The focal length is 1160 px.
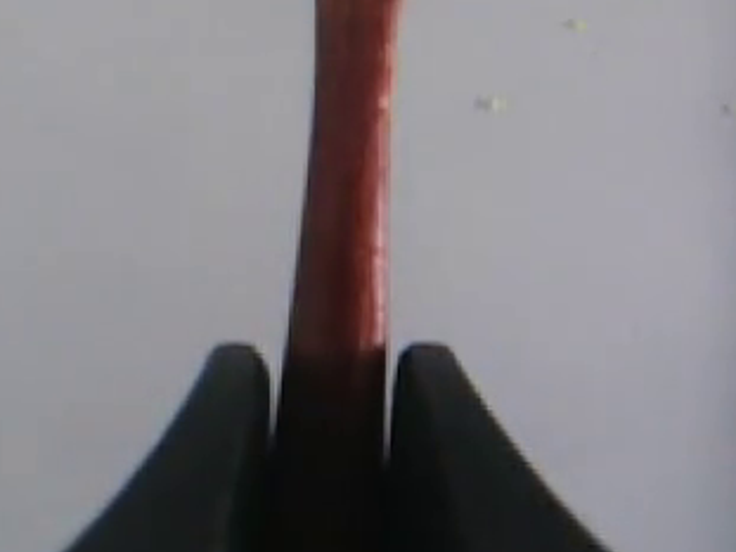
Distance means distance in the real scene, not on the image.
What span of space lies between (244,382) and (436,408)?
18 mm

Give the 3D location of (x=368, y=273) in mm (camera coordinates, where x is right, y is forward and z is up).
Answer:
(0, 111, 0)

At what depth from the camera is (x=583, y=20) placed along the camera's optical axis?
0.184 m

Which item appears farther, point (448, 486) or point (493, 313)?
point (493, 313)

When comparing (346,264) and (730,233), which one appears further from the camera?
(730,233)

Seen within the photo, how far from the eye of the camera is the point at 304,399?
10.9cm

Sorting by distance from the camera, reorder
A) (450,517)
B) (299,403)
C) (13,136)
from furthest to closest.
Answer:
(13,136)
(299,403)
(450,517)

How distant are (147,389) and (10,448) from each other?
2.3 centimetres

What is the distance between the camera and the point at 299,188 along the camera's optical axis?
0.604ft

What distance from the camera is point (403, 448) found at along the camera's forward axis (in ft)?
0.339

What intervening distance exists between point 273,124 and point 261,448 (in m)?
0.093

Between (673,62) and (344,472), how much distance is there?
0.346ft

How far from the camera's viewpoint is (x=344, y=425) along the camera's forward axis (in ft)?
0.354

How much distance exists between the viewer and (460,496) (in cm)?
9.0

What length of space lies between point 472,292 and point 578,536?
10.0 cm

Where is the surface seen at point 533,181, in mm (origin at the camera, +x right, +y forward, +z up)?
(26, 185, 15)

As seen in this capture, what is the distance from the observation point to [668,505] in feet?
0.613

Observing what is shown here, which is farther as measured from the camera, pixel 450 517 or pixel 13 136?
pixel 13 136

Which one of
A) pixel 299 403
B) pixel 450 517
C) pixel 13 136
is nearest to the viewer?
pixel 450 517

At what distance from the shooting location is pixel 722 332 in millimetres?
186

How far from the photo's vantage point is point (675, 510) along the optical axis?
7.36 inches

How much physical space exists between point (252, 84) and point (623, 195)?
0.061 m

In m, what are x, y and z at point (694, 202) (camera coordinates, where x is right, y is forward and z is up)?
(0.051, 0.185, 0.012)
